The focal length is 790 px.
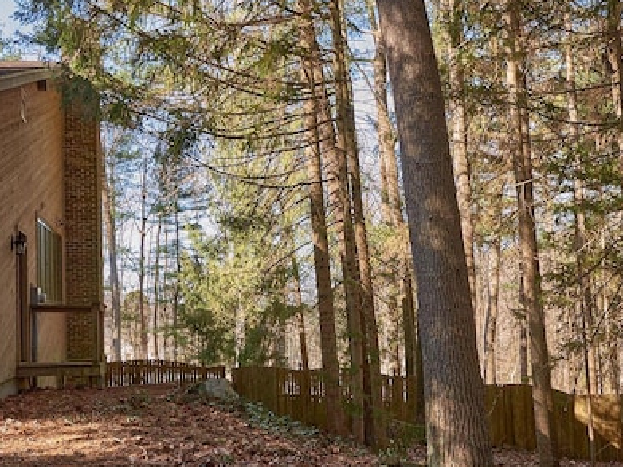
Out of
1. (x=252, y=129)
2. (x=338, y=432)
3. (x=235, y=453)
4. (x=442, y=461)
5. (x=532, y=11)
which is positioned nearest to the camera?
(x=442, y=461)

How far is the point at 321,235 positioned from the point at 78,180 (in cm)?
743

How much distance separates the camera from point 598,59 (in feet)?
37.4

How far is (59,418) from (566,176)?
6440 millimetres

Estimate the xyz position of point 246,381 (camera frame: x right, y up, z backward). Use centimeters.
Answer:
(-133, -301, -1580)

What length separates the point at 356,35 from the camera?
14.0 metres

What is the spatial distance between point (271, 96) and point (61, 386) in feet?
24.6

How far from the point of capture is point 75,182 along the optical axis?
17.4 m

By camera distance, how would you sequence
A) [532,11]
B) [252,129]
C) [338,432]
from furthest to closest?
[338,432], [252,129], [532,11]

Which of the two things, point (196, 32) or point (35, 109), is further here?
point (35, 109)

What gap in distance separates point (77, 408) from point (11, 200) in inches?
169

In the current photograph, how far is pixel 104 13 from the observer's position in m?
10.0

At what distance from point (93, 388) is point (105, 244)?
22.7 m

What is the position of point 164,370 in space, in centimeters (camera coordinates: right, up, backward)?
(-350, -327, -1856)

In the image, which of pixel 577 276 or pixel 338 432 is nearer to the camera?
pixel 577 276

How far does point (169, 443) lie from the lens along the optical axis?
7218mm

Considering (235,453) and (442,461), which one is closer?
(442,461)

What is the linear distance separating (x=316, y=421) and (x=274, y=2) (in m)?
7.79

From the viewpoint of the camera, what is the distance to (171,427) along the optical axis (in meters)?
8.49

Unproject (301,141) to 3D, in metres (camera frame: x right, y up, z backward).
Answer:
(-0.17, 1.57, -13.49)

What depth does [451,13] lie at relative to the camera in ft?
30.3

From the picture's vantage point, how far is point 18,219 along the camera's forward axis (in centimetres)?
1267

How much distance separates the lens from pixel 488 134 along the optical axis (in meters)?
15.2
